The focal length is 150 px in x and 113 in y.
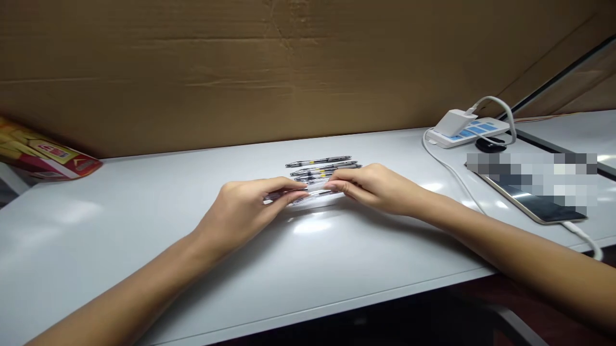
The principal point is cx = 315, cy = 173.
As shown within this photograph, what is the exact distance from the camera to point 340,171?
0.196m

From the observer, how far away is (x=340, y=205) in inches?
9.70

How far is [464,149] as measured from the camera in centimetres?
35.8

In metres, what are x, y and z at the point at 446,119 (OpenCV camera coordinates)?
(0.292, -0.160, 0.339)

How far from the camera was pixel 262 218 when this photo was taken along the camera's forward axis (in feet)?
0.531

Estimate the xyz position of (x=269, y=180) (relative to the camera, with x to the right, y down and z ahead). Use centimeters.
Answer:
(-4.9, 1.0, 16.2)

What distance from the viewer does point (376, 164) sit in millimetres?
189

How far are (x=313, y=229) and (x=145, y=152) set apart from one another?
41.9cm

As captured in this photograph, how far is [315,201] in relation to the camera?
0.252 metres

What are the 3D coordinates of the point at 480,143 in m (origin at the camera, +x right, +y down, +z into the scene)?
(0.386, -0.093, 0.354)

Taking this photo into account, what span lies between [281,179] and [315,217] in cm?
10.6

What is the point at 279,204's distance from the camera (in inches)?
7.09

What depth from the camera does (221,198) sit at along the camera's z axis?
150 millimetres

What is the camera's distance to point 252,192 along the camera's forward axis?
0.145 meters
